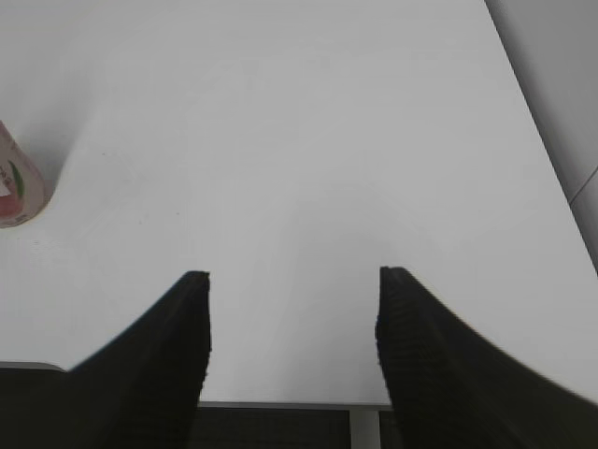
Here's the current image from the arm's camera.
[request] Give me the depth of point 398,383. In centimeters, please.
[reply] The camera is 10.4 centimeters from point 398,383.
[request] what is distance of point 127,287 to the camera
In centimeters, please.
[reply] Roughly 37.9 centimeters.
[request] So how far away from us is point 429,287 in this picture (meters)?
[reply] Roughly 0.383 meters from the viewpoint.
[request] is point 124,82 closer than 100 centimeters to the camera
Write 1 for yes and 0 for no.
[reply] 1
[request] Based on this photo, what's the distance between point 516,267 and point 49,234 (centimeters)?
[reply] It comes to 40.8 centimeters.
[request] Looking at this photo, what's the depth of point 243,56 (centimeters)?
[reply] Close to 56.4 centimeters.
